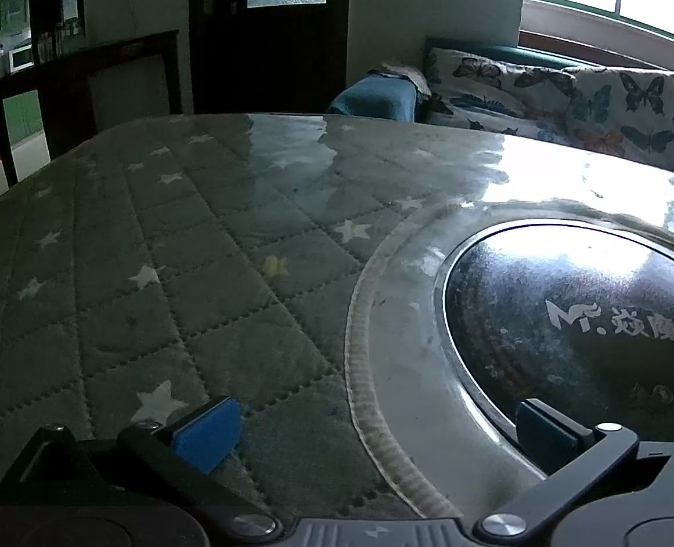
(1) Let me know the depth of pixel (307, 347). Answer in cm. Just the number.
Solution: 19.9
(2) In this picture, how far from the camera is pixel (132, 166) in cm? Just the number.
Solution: 42.1
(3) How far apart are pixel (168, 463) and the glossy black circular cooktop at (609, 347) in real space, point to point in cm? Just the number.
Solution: 21.3
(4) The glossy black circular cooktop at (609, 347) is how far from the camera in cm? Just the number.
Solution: 19.5
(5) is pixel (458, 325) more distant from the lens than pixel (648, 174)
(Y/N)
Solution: N
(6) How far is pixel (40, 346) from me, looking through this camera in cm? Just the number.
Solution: 19.7
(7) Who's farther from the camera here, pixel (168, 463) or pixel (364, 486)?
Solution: pixel (364, 486)
